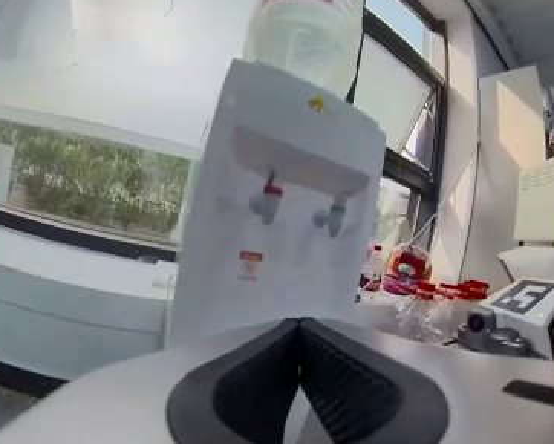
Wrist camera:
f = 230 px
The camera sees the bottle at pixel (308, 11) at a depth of thirty-four centimetres.
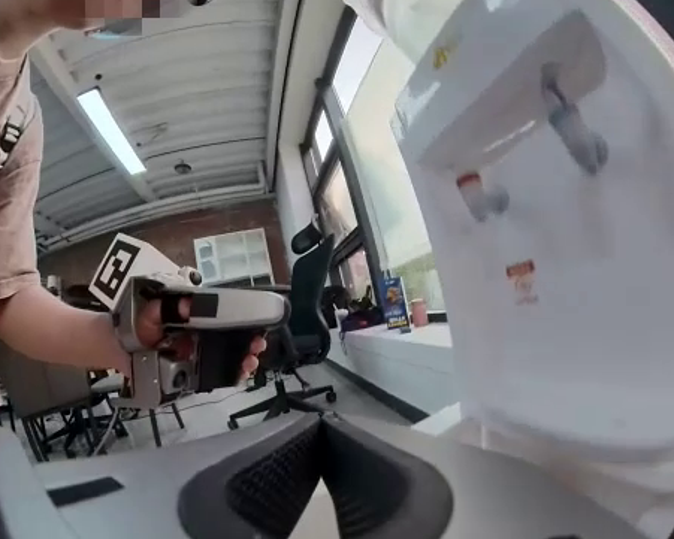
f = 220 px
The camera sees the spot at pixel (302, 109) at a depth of two hundred sixteen centimetres.
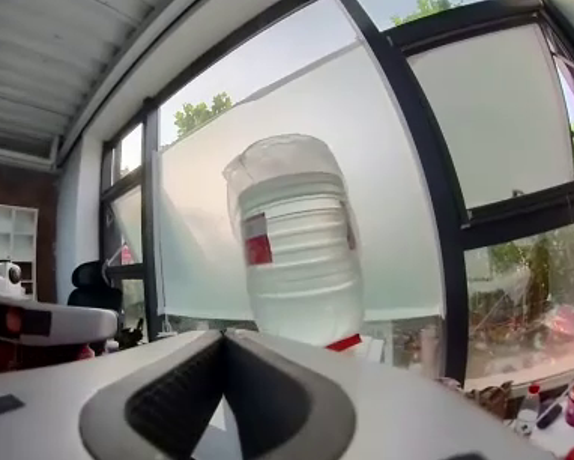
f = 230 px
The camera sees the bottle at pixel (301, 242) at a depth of forty-two centimetres.
